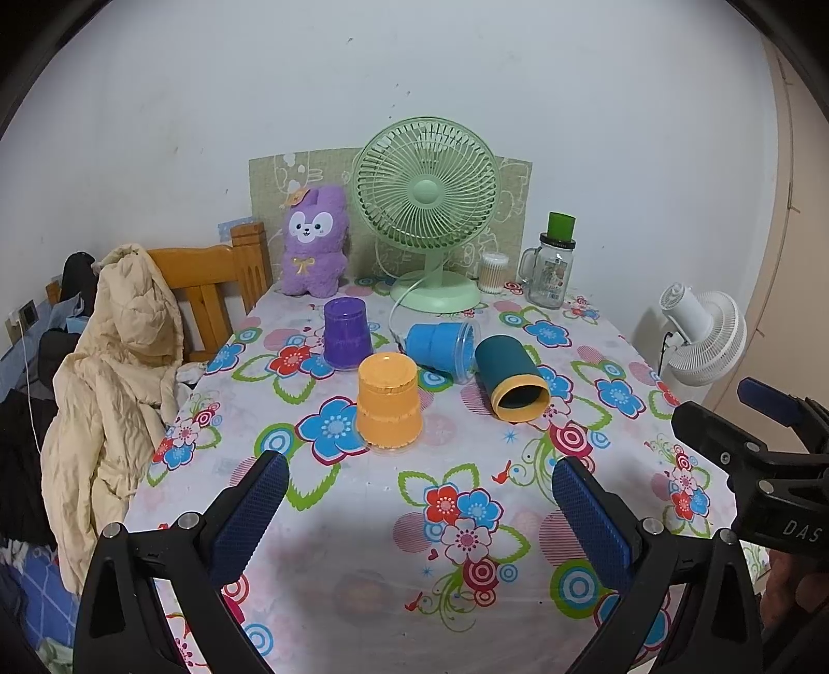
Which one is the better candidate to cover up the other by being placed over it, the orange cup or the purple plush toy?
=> the purple plush toy
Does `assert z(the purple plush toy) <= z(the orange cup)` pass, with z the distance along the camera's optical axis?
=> no
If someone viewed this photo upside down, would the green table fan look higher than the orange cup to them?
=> no
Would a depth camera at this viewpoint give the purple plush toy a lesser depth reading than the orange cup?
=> no
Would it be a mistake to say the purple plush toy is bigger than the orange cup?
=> no
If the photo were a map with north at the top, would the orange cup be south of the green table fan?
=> yes
